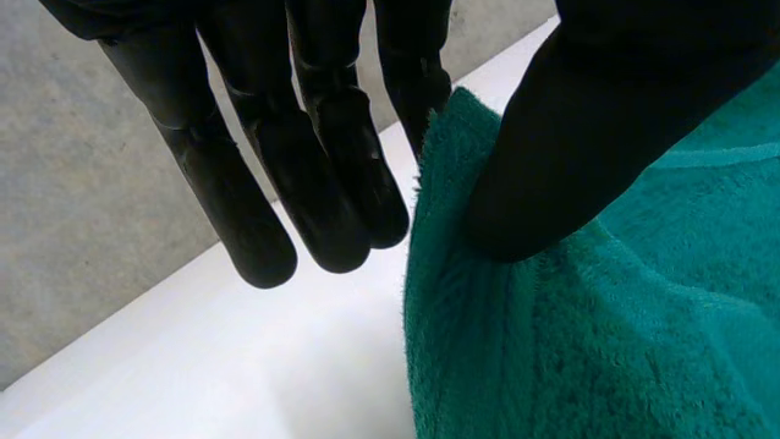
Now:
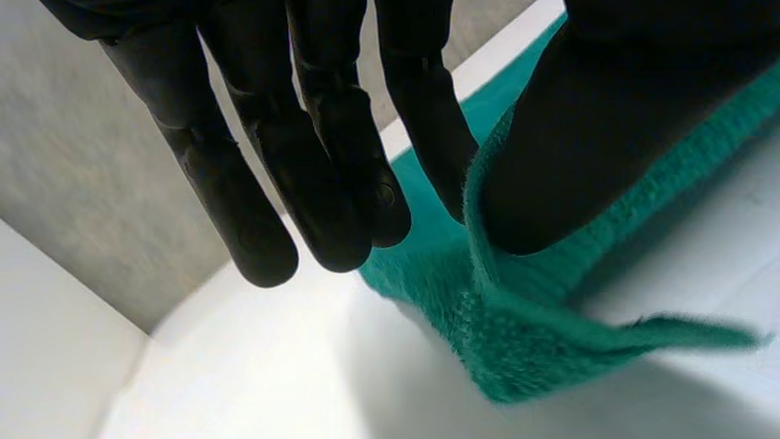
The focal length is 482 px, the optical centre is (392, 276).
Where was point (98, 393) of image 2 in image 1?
out of view
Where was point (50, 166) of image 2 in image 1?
out of view
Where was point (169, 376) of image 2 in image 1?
out of view
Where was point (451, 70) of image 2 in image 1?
hidden
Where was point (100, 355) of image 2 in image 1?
out of view
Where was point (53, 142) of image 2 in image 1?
out of view
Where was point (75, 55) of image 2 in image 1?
out of view
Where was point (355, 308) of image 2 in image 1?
out of view
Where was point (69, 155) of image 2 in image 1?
out of view
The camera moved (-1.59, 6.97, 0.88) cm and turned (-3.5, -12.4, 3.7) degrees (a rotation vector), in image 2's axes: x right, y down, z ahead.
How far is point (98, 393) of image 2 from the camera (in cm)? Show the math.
Match in image 1: out of view, so can't triangulate
Depth by eye ≈ 48.0 cm
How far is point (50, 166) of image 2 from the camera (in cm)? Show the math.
Match in image 1: out of view, so can't triangulate
Depth by eye ≈ 55.3 cm
